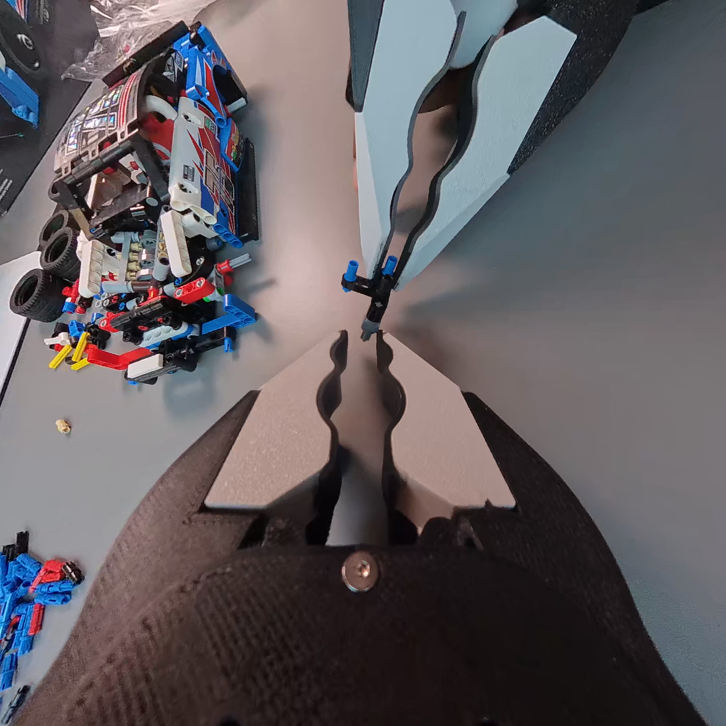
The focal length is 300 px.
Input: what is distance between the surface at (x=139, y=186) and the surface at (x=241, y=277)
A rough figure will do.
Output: 0.08 m.
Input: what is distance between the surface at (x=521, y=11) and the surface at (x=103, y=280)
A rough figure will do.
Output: 0.25 m.
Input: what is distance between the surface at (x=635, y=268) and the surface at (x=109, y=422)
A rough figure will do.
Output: 0.31 m.
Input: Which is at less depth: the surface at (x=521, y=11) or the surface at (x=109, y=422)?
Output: The surface at (x=521, y=11).
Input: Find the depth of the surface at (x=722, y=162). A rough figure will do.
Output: 0.13 m.
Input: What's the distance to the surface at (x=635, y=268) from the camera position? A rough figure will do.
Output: 0.13 m.
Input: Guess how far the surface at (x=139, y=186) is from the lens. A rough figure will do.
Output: 0.19 m.
